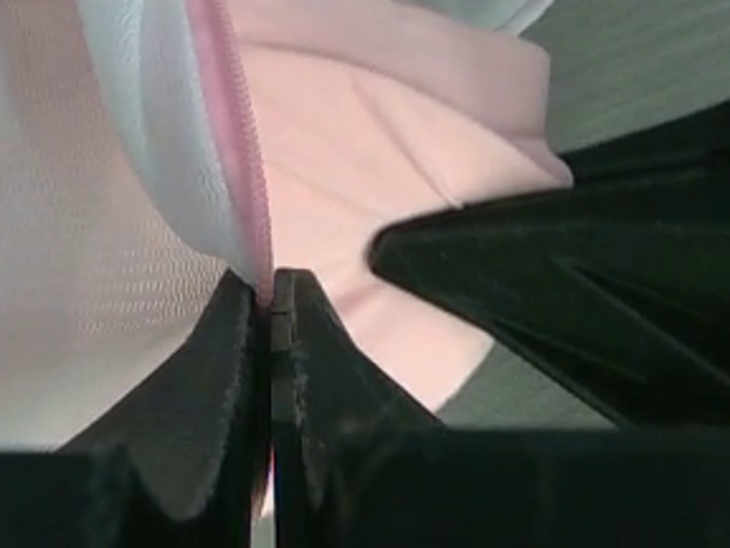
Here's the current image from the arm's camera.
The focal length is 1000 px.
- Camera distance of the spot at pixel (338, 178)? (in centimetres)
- 18.6 centimetres
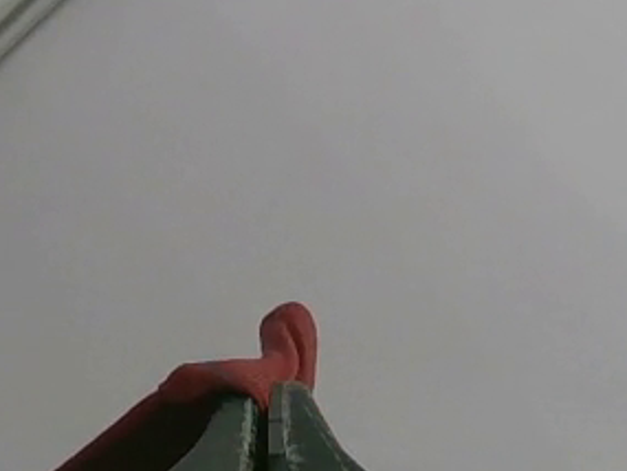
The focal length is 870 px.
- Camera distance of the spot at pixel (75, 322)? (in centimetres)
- 82.6 centimetres
